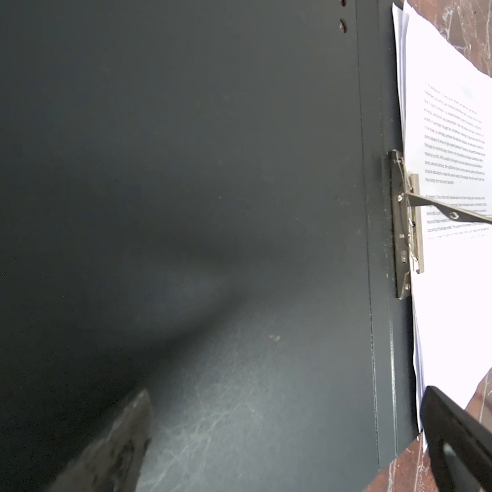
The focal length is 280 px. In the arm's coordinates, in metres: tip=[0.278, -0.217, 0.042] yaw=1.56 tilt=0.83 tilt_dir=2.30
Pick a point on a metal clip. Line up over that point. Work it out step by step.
Metal clip: pixel (405, 226)
Where the gripper would land: (236, 375)
Error right in the image ≈ 0.133 m
Error up in the image ≈ 0.069 m
Image right, in the arm's axes = (cos(yaw), sin(yaw)) = (cos(1.56), sin(1.56)) = (0.011, 1.000)
Image up, in the arm's axes = (-sin(yaw), cos(yaw)) = (-1.000, 0.011)
Move = error right × image right + error up × image up = 0.133 × (0.011, 1.000) + 0.069 × (-1.000, 0.011) = (-0.068, 0.134) m
New position = tip + move = (0.278, -0.217) + (-0.068, 0.134) = (0.210, -0.083) m
Length of the move = √((-0.068)² + 0.134²) = 0.150 m
Lined up before the move (within 0.02 m)? 0.150 ≥ 0.02, so no
